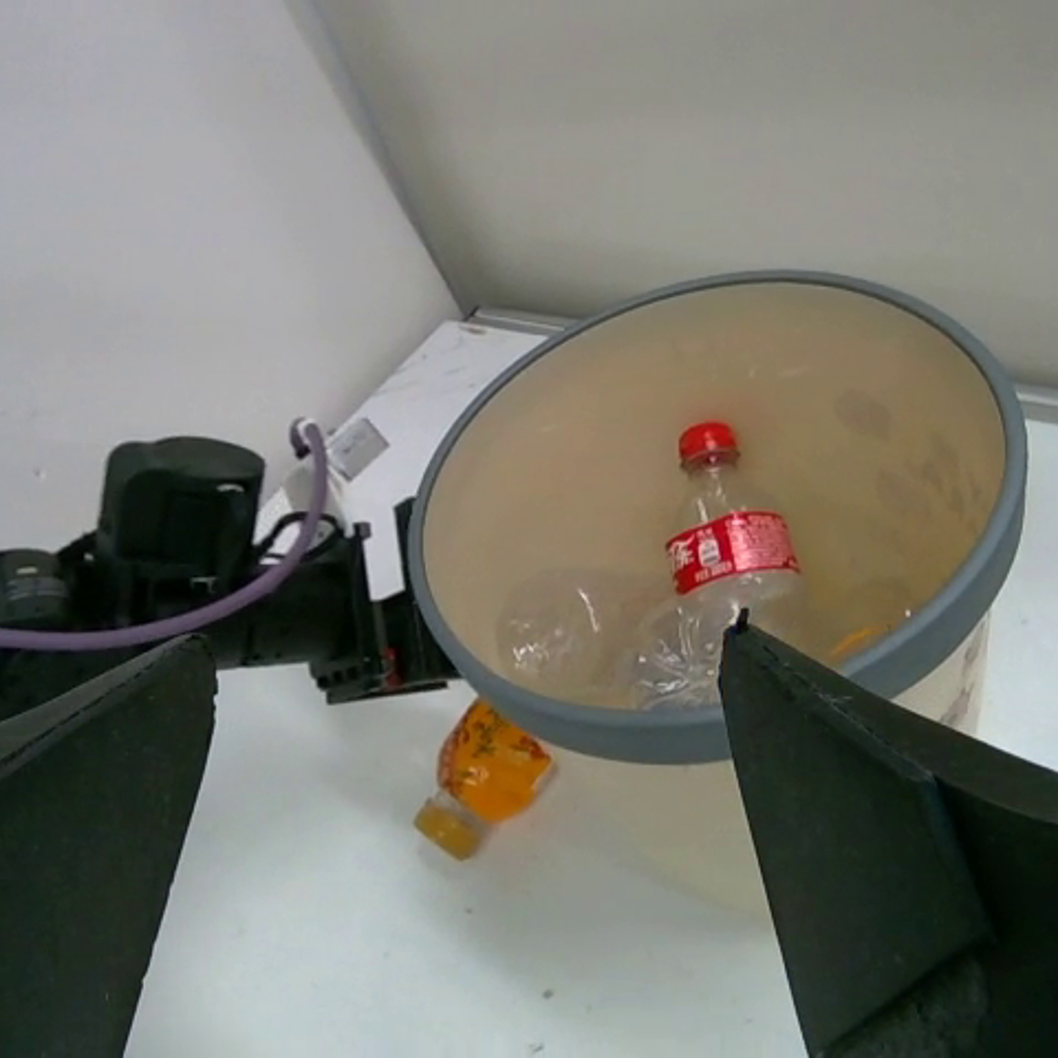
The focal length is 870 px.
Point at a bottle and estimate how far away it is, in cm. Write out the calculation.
Location: (490, 772)
Edge pixels: (439, 756), (514, 814)
Span in pixels = sqrt((514 - 439)^2 + (814 - 756)^2) = 95 px
Physical span: about 5.7 cm
Distance from the camera = focal length * physical span / span in pixels = 870 * 5.7 / 95 = 52.2 cm
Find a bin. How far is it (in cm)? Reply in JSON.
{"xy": [873, 413], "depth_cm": 41.3}
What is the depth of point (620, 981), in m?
0.46
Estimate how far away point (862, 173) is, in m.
0.61
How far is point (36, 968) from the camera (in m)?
0.09
